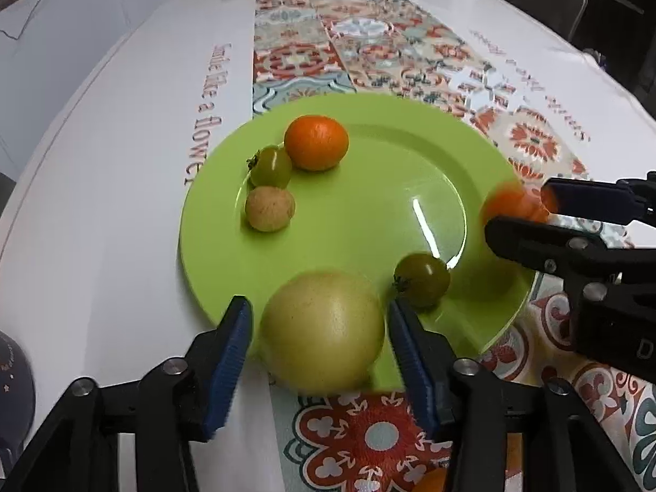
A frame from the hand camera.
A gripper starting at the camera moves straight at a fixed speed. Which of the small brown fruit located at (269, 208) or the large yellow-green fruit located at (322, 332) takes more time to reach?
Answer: the small brown fruit
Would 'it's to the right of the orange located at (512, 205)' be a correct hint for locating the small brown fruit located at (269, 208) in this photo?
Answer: no
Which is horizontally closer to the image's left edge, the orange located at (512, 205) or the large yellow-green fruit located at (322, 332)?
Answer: the large yellow-green fruit
